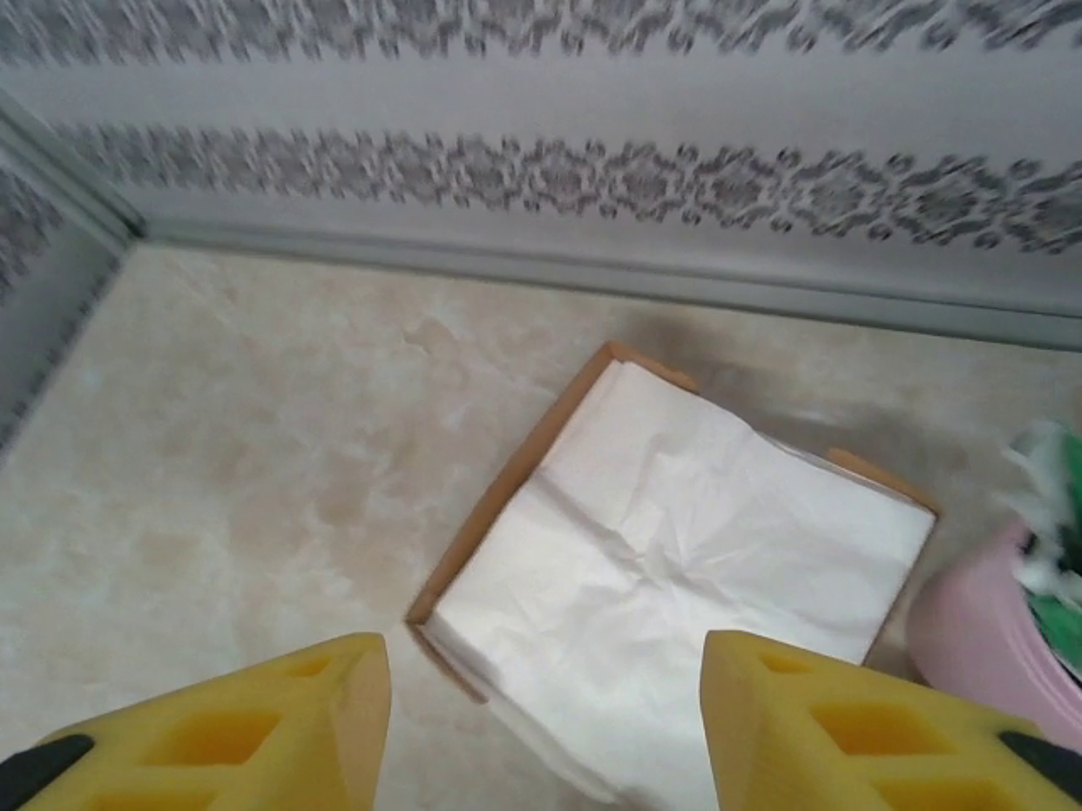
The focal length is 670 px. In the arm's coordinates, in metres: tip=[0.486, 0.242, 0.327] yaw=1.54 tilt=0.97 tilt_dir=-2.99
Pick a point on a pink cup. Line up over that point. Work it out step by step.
Pink cup: at (989, 634)
Spot straight below the gripper: (683, 736)
Error right in the picture: about 0.122 m
Error up in the picture: about 0.030 m
Picture right, in the arm's axes = (cos(yaw), sin(yaw)) = (cos(1.54), sin(1.54)) = (0.031, 1.000)
Picture up, in the arm's axes = (-sin(yaw), cos(yaw)) = (-1.000, 0.031)
Move = error right * picture right + error up * picture up = 0.122 * (0.031, 1.000) + 0.030 * (-1.000, 0.031) = (-0.026, 0.123) m
New position = tip + move = (0.486, 0.242) + (-0.026, 0.123) = (0.460, 0.365) m
Length of the move = sqrt((-0.026)^2 + 0.123^2) = 0.126 m
Lined up before moving (within 0.02 m)? 0.126 >= 0.02, so no
